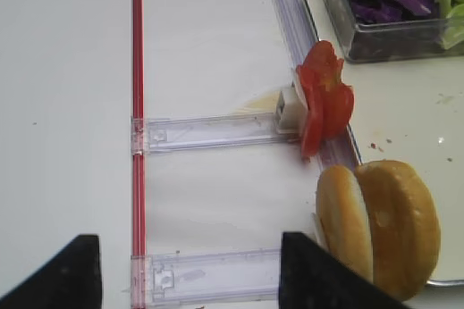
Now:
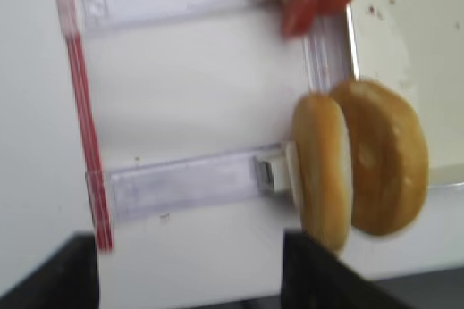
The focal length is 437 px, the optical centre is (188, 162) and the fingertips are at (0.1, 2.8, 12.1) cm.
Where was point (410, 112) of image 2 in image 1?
[407, 166]
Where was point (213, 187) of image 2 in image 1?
[246, 281]
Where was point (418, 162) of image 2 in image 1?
[423, 198]
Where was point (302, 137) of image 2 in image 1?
[322, 200]
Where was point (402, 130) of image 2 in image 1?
[402, 176]
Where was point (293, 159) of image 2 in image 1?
[317, 226]
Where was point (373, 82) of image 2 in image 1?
[375, 160]
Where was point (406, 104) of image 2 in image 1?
[402, 163]
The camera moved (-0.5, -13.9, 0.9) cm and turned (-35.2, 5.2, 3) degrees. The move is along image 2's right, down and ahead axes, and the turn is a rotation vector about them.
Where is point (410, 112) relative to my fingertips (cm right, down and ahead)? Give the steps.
In image 1: (407, 166)
Lens distortion: small
Without the rotation = (407, 166) rotated by (35.2, -5.2, -3) degrees = (392, -147)
Disparity in y = -147 - 112 = -259 px
Pixels from centre = -147 - 162 = -309 px
Depth = (focal length * move down - pixels from centre * move ahead) / disparity = (437 * (-13.9) - (-309) * 0.9) / (-259) = (-6074.3 - (-278.1)) / (-259) = -5796.2 / (-259) = 22.4 cm
Right of the camera = (x - centre x) * depth / focal length = (410 - 188) * 22.4 / 437 = 11.4 cm
Down from the camera = (y - centre y) * depth / focal length = (112 - 162) * 22.4 / 437 = -2.6 cm
Offset = (right, down, depth) - fingertips = (11.4, -2.6, 22.4) - (0.1, 2.8, 12.1) = (11.3, -5.4, 10.3) cm
Between the fingers? no
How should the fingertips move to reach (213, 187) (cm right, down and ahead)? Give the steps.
In image 1: (246, 281)
Lens distortion: small
Without the rotation = (246, 281) rotated by (35.2, -5.2, -3) degrees = (205, 1)
Disparity in y = 1 - 187 = -186 px
Pixels from centre = 1 - 162 = -161 px
Depth = (focal length * move down - pixels from centre * move ahead) / disparity = (437 * (-13.9) - (-161) * 0.9) / (-186) = (-6074.3 - (-144.9)) / (-186) = -5929.4 / (-186) = 31.9 cm
Right of the camera = (x - centre x) * depth / focal length = (213 - 188) * 31.9 / 437 = 1.8 cm
Down from the camera = (y - centre y) * depth / focal length = (187 - 162) * 31.9 / 437 = 1.8 cm
Offset = (right, down, depth) - fingertips = (1.8, 1.8, 31.9) - (0.1, 2.8, 12.1) = (1.7, -1.0, 19.8) cm
Between the fingers? no
